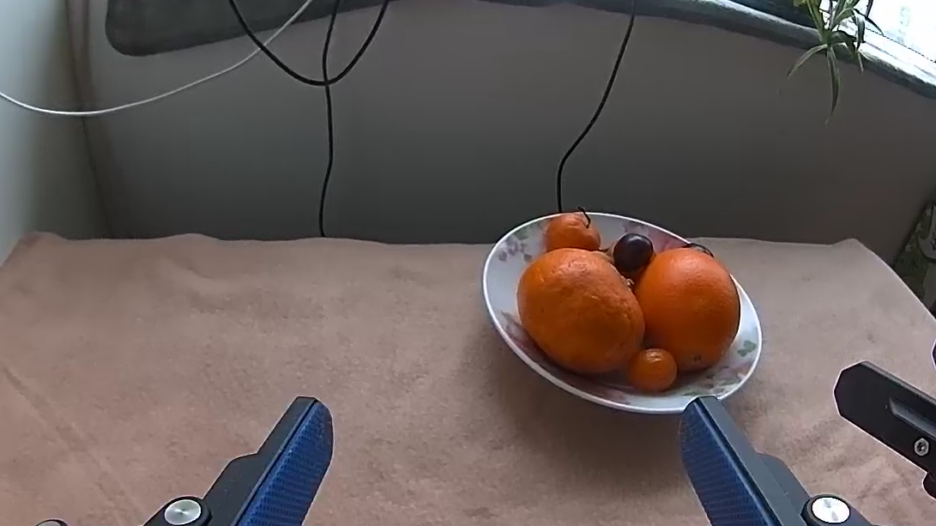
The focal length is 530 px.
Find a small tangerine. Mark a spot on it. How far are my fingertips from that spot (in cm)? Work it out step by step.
Where the fingertips would meet: at (505, 399), depth ≈ 13.1 cm
Small tangerine: at (572, 232), depth ≈ 33.6 cm
Forward = object depth - fingertip depth = 33.6 - 13.1 = 20.5 cm
Right of the fingertips ≈ 4.3 cm
Down from the fingertips ≈ -5.3 cm
Total distance = √(forward² + right² + down²) = √(20.5² + 4.3² + (-5.3)²) = 21.6 cm
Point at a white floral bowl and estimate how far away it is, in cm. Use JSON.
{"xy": [749, 357], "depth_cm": 28.9}
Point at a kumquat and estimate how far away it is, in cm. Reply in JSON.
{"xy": [651, 367], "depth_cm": 27.0}
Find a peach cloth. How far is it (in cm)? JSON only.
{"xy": [346, 359], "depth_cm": 28.5}
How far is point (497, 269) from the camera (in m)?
0.32
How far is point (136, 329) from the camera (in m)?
0.27
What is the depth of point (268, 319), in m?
0.30
